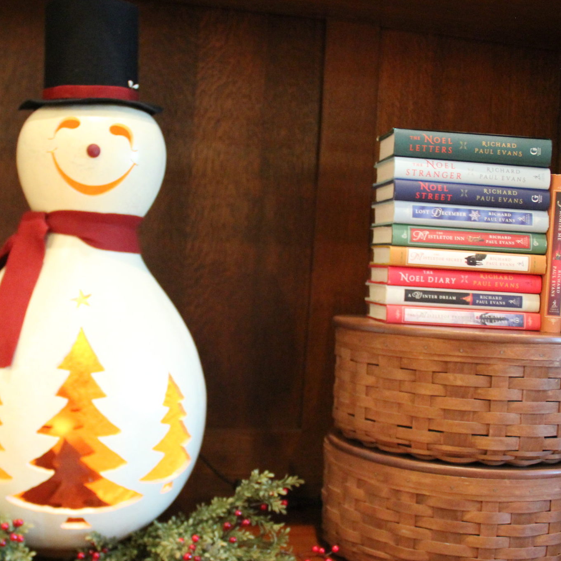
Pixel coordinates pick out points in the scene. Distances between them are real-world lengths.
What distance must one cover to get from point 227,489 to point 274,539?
25cm

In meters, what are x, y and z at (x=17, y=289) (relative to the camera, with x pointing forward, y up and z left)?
(0.82, -0.01, 0.31)

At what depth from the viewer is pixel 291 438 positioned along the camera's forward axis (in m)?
1.17

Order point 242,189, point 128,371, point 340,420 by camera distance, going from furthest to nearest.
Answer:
point 242,189 > point 340,420 > point 128,371

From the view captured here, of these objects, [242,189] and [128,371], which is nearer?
[128,371]

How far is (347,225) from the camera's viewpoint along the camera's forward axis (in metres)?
1.18

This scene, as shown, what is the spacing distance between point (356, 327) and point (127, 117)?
0.40 m

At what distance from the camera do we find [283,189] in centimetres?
117

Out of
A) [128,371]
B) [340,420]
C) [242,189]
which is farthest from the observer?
[242,189]

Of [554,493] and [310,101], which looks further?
[310,101]

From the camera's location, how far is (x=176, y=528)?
870 mm

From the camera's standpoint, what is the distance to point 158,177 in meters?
0.91

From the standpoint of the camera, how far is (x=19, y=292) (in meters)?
0.81

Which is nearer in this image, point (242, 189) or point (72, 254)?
point (72, 254)

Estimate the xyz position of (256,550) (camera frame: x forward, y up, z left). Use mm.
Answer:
(894, -342, 31)

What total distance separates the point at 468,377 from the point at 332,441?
8.5 inches

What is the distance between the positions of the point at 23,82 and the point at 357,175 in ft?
1.80

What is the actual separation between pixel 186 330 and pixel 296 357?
30cm

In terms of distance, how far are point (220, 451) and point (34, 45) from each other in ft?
2.30

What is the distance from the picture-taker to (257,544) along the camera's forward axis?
939 mm

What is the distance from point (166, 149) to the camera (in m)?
1.08

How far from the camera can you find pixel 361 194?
118 cm

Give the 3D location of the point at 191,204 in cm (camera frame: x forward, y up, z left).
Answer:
(113, 12, 14)
